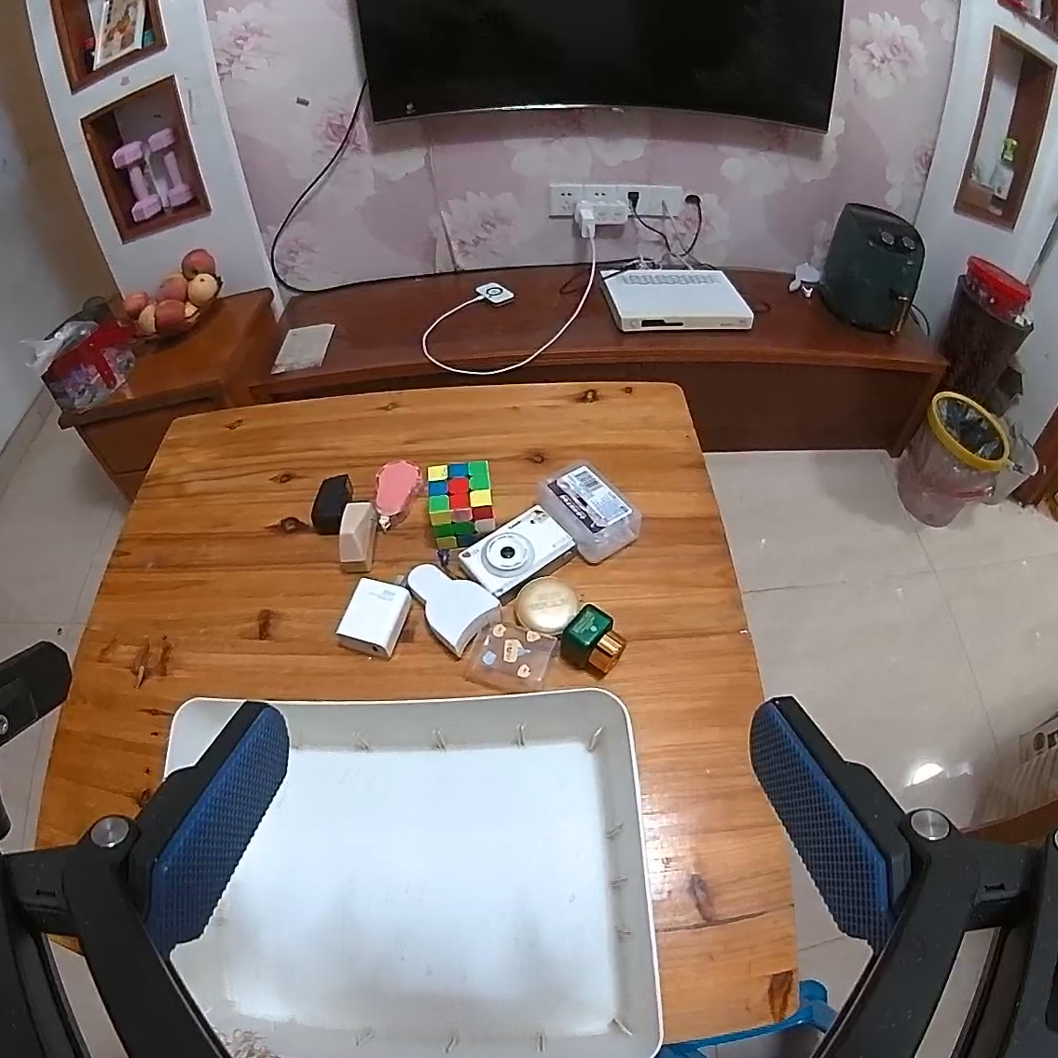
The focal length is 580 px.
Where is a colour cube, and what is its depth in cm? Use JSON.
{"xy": [458, 490], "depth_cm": 47.6}
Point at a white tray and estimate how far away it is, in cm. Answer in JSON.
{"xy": [437, 902], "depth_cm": 33.1}
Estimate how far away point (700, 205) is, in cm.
121.0
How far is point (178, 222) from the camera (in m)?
1.031
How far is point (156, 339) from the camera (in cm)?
109.9
